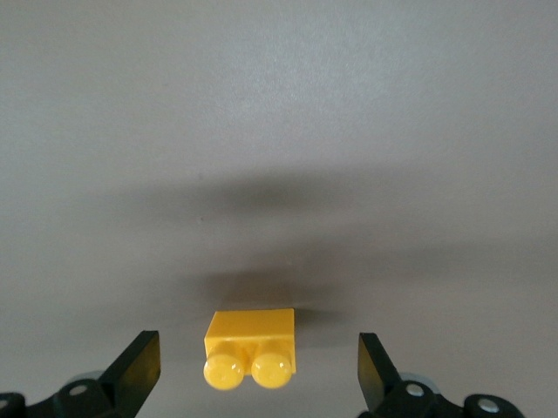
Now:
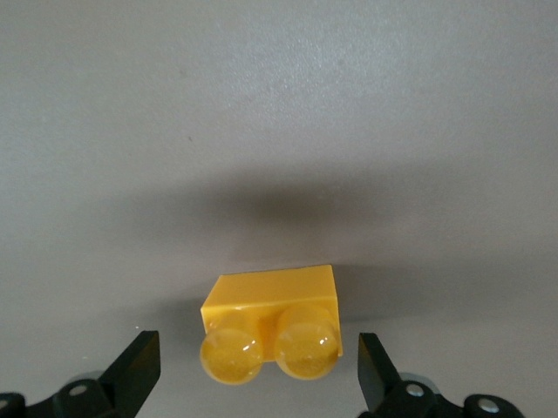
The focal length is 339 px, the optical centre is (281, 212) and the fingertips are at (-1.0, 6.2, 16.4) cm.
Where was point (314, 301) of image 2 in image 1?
[279, 337]
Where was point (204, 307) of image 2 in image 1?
[206, 337]
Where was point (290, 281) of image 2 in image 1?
[265, 320]
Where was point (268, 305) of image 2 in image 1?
[248, 338]
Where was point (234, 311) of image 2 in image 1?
[226, 341]
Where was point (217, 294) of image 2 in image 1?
[215, 327]
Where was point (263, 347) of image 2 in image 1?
[244, 366]
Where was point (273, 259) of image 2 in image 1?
[254, 302]
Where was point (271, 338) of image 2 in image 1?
[250, 360]
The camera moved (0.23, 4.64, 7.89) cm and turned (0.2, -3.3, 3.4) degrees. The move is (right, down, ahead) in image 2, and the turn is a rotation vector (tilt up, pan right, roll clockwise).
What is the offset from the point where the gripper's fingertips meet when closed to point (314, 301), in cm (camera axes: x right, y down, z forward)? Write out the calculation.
Same point in image 1: (279, 337)
Lens distortion: small
Without the rotation = (279, 337) rotated by (-0.2, 3.3, -3.4) degrees = (306, 338)
Parallax in y = 338 - 301 = 37 px
Pixels from centre = 338 - 212 = 126 px
Depth = (focal length · move down - pixels from centre · move ahead) / parallax = (339 · 4.64 - 126 · 7.89) / 37 = (1572.96 - 994.14) / 37 = 578.82 / 37 = 15.6 cm
Right of the camera = (x - centre x) · depth / focal length = (314 - 281) · 15.6 / 339 = 1.5 cm
Down from the camera = (y - centre y) · depth / focal length = (301 - 212) · 15.6 / 339 = 4.1 cm
Offset = (right, down, depth) - fingertips = (1.5, 4.1, 15.6) - (-1.0, 6.2, 16.4) = (2.5, -2.1, -0.8) cm
Is that point where the fingertips would close? no
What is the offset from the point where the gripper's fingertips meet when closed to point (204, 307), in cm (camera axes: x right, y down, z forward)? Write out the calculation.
Same point in image 1: (206, 337)
Lens distortion: small
Without the rotation = (206, 337) rotated by (-0.2, 3.3, -3.4) degrees = (234, 341)
Parallax in y = 341 - 307 = 34 px
Pixels from centre = 341 - 212 = 129 px
Depth = (focal length · move down - pixels from centre · move ahead) / parallax = (339 · 4.64 - 129 · 7.89) / 34 = (1572.96 - 1017.81) / 34 = 555.15 / 34 = 16.3 cm
Right of the camera = (x - centre x) · depth / focal length = (204 - 281) · 16.3 / 339 = -3.7 cm
Down from the camera = (y - centre y) · depth / focal length = (307 - 212) · 16.3 / 339 = 4.6 cm
Offset = (right, down, depth) - fingertips = (-3.7, 4.6, 16.3) - (-1.0, 6.2, 16.4) = (-2.7, -1.6, -0.1) cm
Is that point where the fingertips would close? maybe
